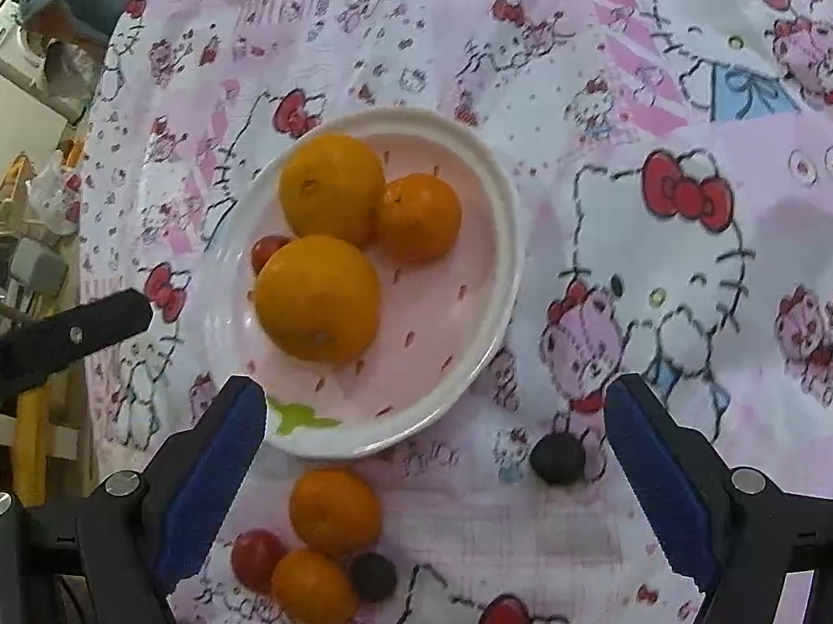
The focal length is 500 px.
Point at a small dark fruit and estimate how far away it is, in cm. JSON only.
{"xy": [371, 572], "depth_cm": 19.5}
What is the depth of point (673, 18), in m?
0.23
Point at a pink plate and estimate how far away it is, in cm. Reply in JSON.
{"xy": [447, 311], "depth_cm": 24.5}
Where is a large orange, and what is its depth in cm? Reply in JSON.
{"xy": [318, 297], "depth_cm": 22.1}
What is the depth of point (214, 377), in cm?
25.6
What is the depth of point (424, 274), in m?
0.26
